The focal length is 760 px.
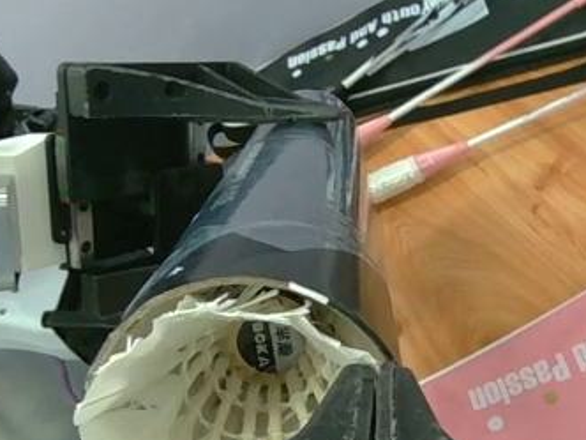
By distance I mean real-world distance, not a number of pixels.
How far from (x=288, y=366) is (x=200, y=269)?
0.036 metres

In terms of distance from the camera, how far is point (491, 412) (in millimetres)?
474

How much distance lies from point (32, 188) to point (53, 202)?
1.3cm

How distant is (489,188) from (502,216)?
33 millimetres

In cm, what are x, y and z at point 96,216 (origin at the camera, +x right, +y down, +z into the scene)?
(-9.1, -0.1, 36.9)

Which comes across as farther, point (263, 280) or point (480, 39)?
point (480, 39)

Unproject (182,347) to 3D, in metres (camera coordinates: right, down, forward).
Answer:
(-0.023, 0.027, 0.160)

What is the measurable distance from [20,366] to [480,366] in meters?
0.504

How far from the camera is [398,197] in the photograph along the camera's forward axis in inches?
25.66

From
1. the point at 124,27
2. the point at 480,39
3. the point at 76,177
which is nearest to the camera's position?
the point at 76,177

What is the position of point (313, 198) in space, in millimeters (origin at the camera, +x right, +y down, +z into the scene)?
(6, -6, 220)

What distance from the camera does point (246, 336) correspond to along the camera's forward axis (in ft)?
0.583

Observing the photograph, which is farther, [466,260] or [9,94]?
[466,260]

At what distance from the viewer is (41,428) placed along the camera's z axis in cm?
72.1

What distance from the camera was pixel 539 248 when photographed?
0.545m

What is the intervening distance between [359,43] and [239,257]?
0.655m

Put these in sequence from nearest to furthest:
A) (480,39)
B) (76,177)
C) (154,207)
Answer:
1. (76,177)
2. (154,207)
3. (480,39)

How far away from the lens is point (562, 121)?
1.979 ft

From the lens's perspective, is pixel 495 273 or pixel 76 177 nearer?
pixel 76 177

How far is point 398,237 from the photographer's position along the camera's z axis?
626 mm

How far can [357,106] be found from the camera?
736 millimetres

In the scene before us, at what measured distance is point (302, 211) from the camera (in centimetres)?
20.0
